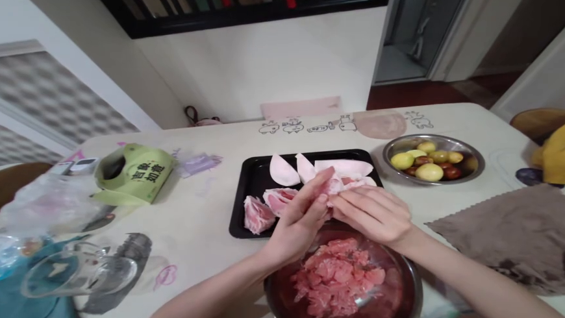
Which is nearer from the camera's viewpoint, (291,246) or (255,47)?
(291,246)

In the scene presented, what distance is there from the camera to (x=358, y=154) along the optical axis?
49.5cm

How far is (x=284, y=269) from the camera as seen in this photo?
1.025 feet

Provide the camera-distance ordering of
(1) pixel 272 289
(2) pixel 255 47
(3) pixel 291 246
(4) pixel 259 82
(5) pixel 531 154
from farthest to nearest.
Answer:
(4) pixel 259 82 → (2) pixel 255 47 → (5) pixel 531 154 → (1) pixel 272 289 → (3) pixel 291 246

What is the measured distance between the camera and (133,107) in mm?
913

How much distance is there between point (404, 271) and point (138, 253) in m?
0.52

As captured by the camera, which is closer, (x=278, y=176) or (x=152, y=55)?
(x=278, y=176)

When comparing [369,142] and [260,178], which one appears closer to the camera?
[260,178]

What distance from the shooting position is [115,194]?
1.656 ft

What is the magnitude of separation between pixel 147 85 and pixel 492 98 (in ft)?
9.35

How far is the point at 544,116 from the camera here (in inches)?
21.47

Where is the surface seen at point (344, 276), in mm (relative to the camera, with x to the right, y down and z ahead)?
(95, 239, 270)

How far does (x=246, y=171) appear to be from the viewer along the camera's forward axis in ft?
1.72

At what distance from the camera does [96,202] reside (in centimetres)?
52.6

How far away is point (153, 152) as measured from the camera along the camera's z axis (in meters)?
0.60

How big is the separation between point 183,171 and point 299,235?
0.49 m

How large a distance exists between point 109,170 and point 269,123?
0.48m

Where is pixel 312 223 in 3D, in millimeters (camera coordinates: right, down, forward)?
(36, 104, 230)

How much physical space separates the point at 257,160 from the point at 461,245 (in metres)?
0.49

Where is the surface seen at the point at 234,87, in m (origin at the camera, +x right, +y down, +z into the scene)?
(-0.237, -0.469, 1.178)

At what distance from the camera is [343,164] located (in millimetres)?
480

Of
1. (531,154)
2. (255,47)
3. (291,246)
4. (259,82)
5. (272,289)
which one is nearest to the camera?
(291,246)

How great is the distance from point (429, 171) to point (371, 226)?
0.933 ft
